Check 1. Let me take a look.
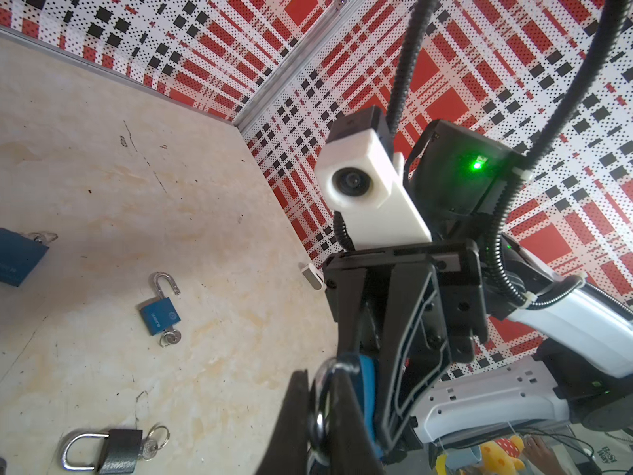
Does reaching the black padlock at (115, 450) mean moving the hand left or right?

Left

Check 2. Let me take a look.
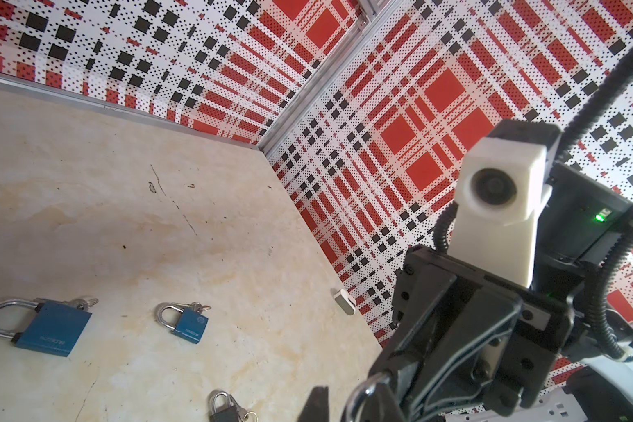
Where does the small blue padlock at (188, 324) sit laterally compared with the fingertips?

Left by 0.22 metres

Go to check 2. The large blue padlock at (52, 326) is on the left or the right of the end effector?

Left

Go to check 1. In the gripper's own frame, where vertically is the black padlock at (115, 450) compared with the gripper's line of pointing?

Down by 0.18 metres

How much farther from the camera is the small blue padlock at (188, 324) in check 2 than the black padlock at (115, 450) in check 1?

0.13 metres

